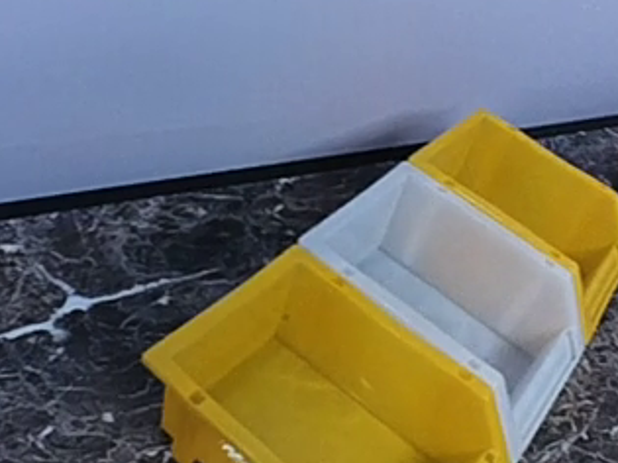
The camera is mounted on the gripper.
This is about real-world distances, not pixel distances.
Q1. How far is pixel (x=293, y=344) away from pixel (x=73, y=356)? Reply in plain English.
A1. Around 0.138 m.

Q2. Please estimate how far pixel (x=155, y=409) lies from pixel (x=93, y=97). Reply in plain English.
A2. Somewhere around 0.222 m.

Q3. Need depth of pixel (x=155, y=409) from the camera. Reply in plain English.
A3. Roughly 0.383 m from the viewpoint.

Q4. Tell me the distance between pixel (x=301, y=83) and pixel (x=515, y=393). Reply in plain English.
A4. Somewhere around 0.292 m.

Q5. Looking at this photo, what's the depth of pixel (x=301, y=83)? Reply in plain English.
A5. 0.534 m from the camera.

Q6. How far does pixel (x=73, y=356) lie from the point of view of this shot? Reply in plain English.
A6. The camera is 0.394 m from pixel (x=73, y=356).

Q7. Which is nearer to us in this shot, pixel (x=93, y=97) or pixel (x=103, y=399)? Reply in plain English.
A7. Pretty sure it's pixel (x=103, y=399).

Q8. Looking at this photo, what's the depth of pixel (x=515, y=393)? Reply in plain English.
A8. Close to 0.399 m.

